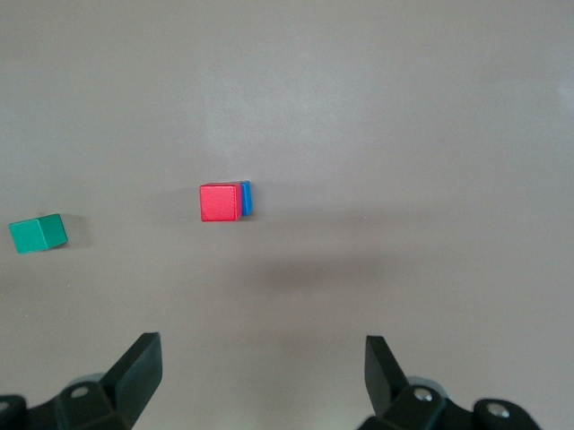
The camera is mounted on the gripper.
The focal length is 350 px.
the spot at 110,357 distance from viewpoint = 61.1 centimetres.
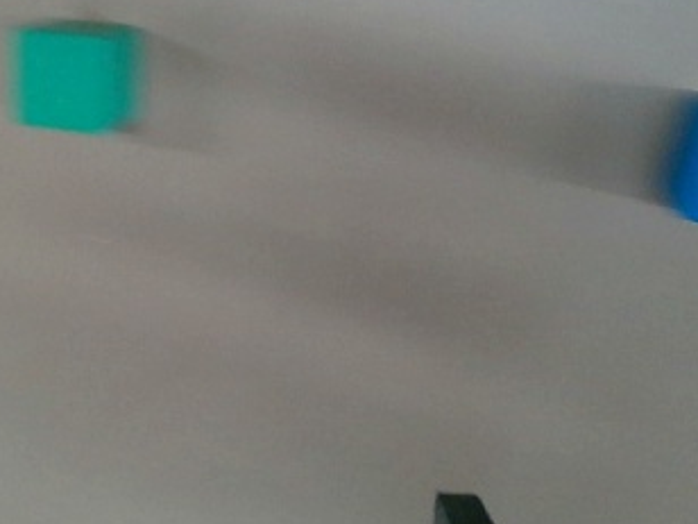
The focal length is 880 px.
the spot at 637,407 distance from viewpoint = 48.5 centimetres.
